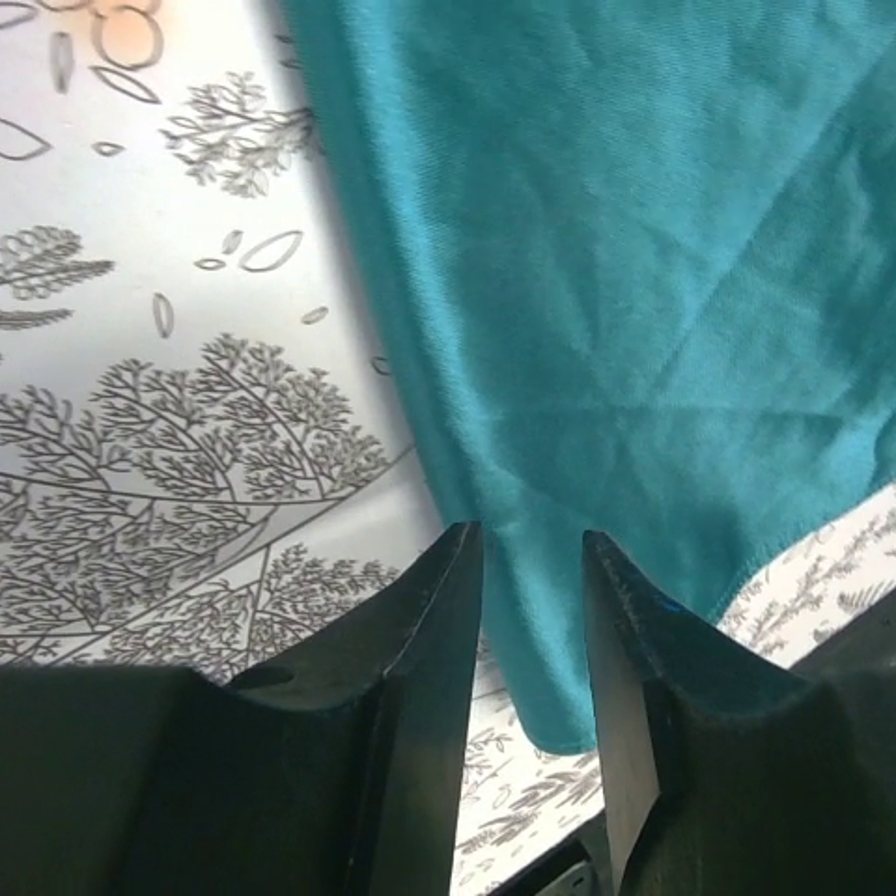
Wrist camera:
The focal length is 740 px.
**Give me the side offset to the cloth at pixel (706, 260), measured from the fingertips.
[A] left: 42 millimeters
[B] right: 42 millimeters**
B

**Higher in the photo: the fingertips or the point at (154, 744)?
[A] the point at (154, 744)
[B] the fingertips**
B

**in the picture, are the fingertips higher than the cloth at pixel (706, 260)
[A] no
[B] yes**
A

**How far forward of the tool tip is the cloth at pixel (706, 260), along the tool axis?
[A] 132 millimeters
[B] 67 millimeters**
B

